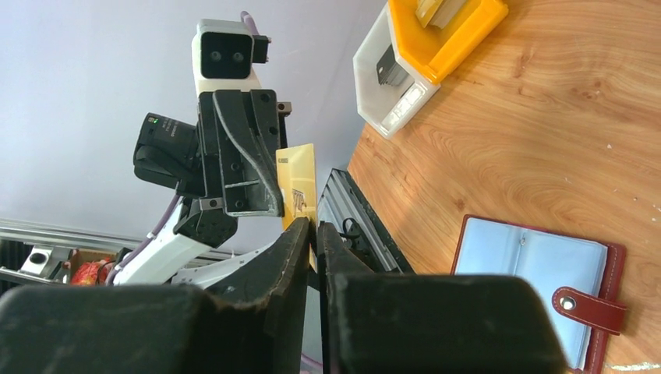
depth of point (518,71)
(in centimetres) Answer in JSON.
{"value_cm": 36.4}
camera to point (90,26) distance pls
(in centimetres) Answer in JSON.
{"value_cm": 57.2}
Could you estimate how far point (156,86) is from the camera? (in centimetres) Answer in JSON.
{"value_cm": 64.0}
